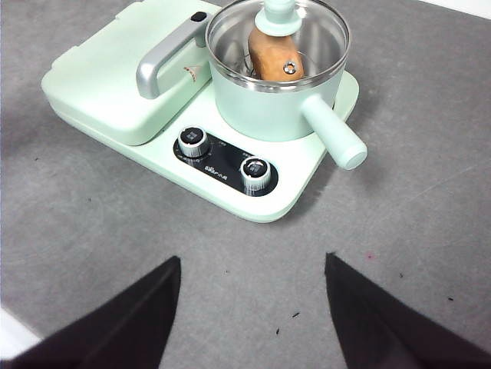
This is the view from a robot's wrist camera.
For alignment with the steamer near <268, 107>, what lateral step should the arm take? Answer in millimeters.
Best guess: 17 mm to the right.
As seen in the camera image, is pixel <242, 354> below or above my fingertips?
Pixel <242, 354> appears below the fingertips in the camera image.
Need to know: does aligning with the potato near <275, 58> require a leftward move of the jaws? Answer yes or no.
No
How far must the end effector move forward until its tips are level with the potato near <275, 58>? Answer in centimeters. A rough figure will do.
Roughly 30 cm ahead of the tips.
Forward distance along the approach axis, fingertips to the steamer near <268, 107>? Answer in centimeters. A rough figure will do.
Roughly 27 cm.
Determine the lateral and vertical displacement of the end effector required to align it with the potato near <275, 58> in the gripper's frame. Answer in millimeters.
Go 25 mm to the right and 63 mm up.
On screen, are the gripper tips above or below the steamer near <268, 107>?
In the picture, the gripper tips are below the steamer near <268, 107>.
